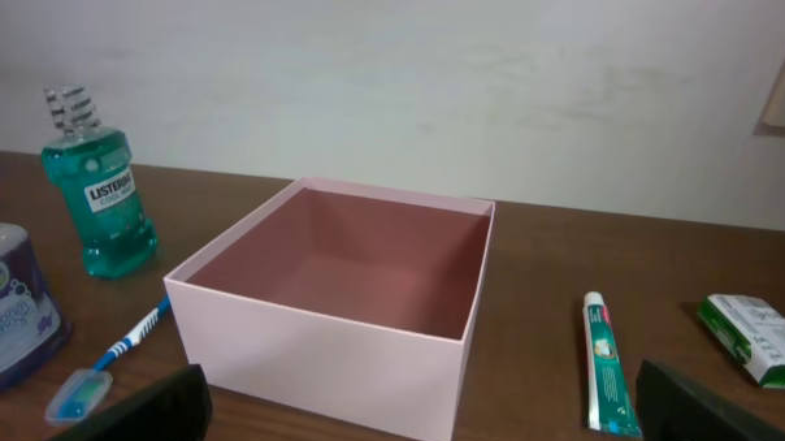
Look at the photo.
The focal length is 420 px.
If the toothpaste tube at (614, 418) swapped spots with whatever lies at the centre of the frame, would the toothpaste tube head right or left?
left
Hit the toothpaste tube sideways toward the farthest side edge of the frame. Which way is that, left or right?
left
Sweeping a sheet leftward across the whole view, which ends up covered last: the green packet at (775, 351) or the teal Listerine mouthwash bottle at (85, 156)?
the teal Listerine mouthwash bottle
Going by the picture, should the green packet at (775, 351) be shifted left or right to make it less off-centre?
left
